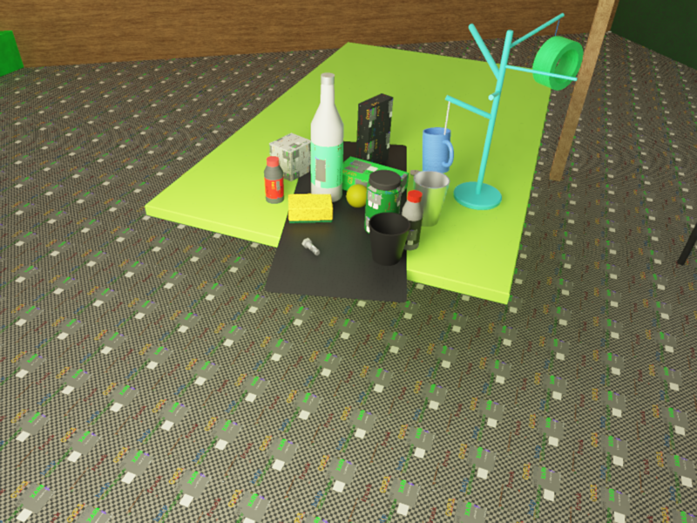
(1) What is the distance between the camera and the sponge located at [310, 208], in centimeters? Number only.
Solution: 128
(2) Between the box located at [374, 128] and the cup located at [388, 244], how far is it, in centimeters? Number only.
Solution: 43
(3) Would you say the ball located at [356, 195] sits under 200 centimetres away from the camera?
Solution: Yes.
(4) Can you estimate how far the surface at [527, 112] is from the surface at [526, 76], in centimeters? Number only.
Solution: 36
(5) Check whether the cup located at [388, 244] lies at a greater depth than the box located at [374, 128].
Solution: No.
